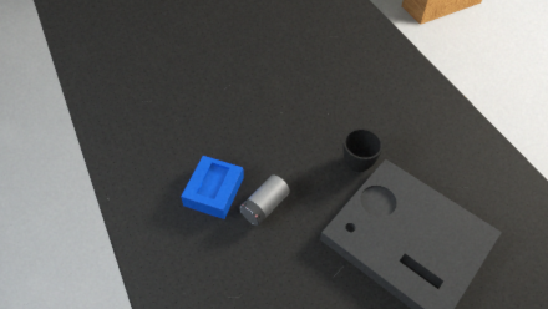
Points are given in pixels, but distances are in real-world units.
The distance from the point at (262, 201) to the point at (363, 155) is 17.0 cm.
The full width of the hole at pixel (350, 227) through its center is 1.3 cm.
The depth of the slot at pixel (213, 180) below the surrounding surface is 0.6 cm.
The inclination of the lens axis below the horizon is 55°.
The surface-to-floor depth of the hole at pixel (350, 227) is 0.8 cm.
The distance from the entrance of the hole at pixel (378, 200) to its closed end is 0.5 cm.
